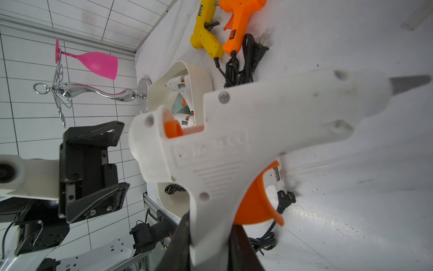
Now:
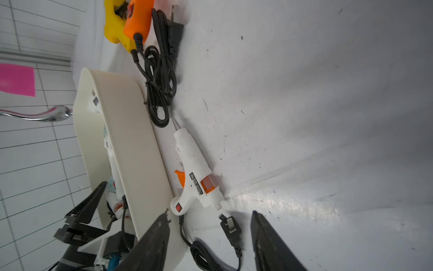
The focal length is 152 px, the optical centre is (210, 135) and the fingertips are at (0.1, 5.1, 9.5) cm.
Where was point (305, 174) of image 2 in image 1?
[351, 164]
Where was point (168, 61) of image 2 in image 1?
[250, 72]
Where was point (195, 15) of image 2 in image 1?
[279, 41]
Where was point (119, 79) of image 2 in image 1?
[200, 72]
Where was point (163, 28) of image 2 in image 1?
[252, 48]
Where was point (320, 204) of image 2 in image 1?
[359, 185]
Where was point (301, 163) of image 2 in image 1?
[351, 156]
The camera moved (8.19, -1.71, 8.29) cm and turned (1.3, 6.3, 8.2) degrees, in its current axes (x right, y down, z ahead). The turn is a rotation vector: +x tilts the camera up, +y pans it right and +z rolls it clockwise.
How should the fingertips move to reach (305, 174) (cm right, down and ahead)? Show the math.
Match in image 1: (351, 164)
Lens distortion: small
Without the rotation = (351, 164) rotated by (-1.3, -6.3, -8.2) degrees = (326, 147)
Shift in y = 147 - 174 = -27 px
Pixels from centre = 147 - 135 = 12 px
Depth = (focal length * move down - pixels from centre * move ahead) / shift = (152 * (-1.71) - 12 * 8.29) / (-27) = (-259.92 - 99.48) / (-27) = -359.4 / (-27) = 13.3 cm
Right of the camera ≈ 8.3 cm
Down from the camera ≈ 3.1 cm
From the fingertips = (right, down, depth) - fingertips = (8.3, 3.1, 13.3) - (0.1, 5.1, 9.5) = (8.2, -2.0, 3.8) cm
If I closed now, would that point be between the fingertips? no
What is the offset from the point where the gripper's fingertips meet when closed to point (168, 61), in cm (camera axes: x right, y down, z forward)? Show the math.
Match in image 1: (250, 72)
Lens distortion: small
Without the rotation = (250, 72) rotated by (-1.3, -6.3, -8.2) degrees = (224, 73)
Shift in x = 224 - 168 = 56 px
Pixels from centre = 224 - 210 = 14 px
Depth = (focal length * move right - pixels from centre * move ahead) / shift = (152 * 8.19 - 14 * 8.29) / 56 = (1244.88 - 116.06) / 56 = 1128.82 / 56 = 20.2 cm
Right of the camera ≈ -5.6 cm
Down from the camera ≈ -9.1 cm
From the fingertips = (right, down, depth) - fingertips = (-5.6, -9.1, 20.2) - (0.1, 5.1, 9.5) = (-5.7, -14.2, 10.7) cm
If I closed now, would that point be between the fingertips? no
